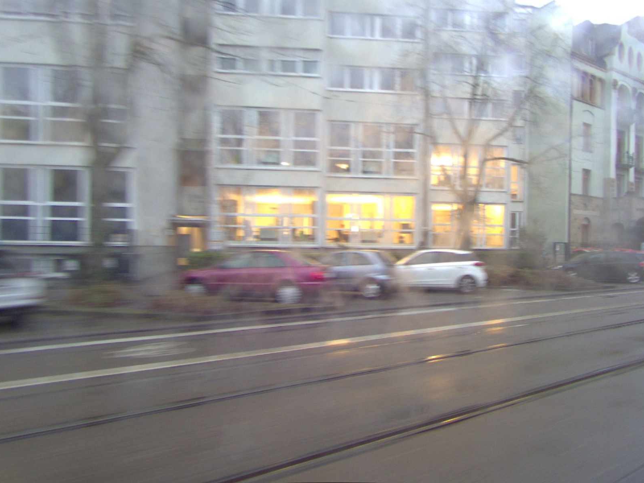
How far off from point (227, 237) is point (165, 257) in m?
3.00

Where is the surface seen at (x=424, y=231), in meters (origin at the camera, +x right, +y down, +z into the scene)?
(6.74, -0.63, 25.72)

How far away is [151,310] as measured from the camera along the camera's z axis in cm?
823

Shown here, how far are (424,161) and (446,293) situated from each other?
48.3ft

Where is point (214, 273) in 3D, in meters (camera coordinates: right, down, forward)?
(-2.79, 0.79, 10.46)

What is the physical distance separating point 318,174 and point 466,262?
9.28 metres

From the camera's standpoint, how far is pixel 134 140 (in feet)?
51.3

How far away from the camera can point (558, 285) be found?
46.8 ft

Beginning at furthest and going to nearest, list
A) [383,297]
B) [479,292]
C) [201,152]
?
1. [201,152]
2. [479,292]
3. [383,297]

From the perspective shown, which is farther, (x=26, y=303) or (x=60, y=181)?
(x=60, y=181)

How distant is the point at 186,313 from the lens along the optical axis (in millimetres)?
7965

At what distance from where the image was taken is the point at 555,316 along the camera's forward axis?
27.7 feet

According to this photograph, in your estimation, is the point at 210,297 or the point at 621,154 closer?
the point at 210,297

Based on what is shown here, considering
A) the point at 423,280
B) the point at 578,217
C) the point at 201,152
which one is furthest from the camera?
the point at 578,217

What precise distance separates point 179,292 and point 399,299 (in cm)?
557

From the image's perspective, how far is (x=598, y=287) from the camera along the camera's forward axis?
1497 centimetres

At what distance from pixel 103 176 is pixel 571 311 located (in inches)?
453

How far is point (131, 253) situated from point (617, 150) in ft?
121

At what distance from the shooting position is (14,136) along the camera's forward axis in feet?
53.1

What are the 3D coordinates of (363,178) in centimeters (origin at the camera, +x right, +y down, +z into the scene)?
(227, -329, 2168)

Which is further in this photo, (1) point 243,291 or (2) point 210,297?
(1) point 243,291

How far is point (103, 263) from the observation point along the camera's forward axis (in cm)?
977

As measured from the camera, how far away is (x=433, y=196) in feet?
84.6
